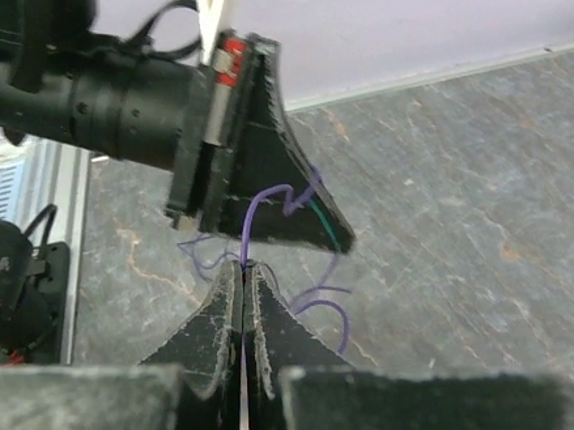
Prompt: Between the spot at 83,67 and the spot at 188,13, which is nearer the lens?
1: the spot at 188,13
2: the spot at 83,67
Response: 2

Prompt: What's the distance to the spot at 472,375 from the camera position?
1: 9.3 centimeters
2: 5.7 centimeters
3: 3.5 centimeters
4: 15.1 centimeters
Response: 3

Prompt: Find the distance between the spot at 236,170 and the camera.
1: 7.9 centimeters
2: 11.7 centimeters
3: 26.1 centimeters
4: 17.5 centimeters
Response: 3

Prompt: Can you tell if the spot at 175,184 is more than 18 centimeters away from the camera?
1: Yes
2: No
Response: 1

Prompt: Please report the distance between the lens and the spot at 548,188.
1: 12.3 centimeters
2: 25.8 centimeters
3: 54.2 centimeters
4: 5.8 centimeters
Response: 3

